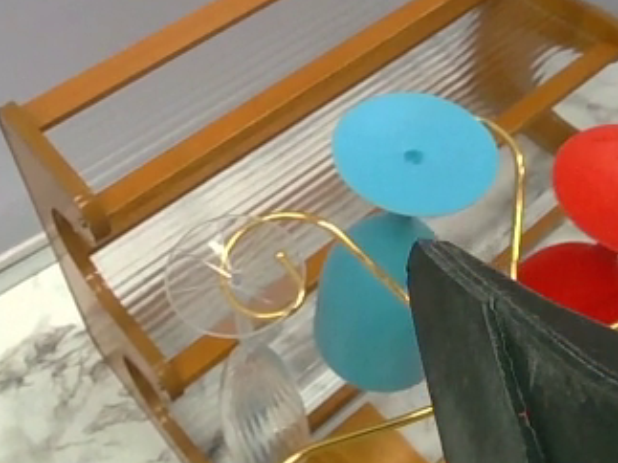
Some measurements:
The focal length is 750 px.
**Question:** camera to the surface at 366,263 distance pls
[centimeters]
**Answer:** I'd say 33.6 cm.

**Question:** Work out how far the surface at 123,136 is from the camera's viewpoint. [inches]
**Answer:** Estimated at 18.8 in.

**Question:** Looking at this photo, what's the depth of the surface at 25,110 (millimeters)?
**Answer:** Roughly 410 mm.

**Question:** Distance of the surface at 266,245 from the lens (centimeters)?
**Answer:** I'd say 33.1 cm.

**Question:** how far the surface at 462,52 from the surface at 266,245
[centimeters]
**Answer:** Approximately 53.7 cm.

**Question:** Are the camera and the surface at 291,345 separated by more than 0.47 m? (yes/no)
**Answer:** Yes.

